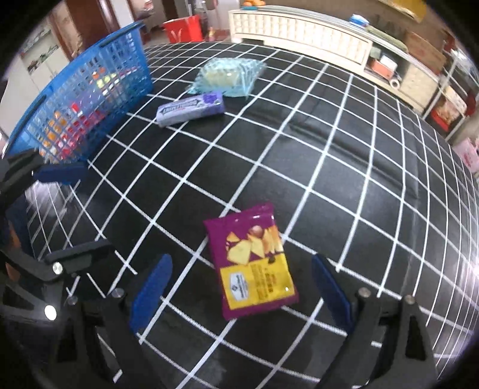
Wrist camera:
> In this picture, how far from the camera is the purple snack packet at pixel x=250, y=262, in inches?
4.8 inches
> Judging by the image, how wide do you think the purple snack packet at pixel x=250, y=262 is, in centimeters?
4.8 centimeters
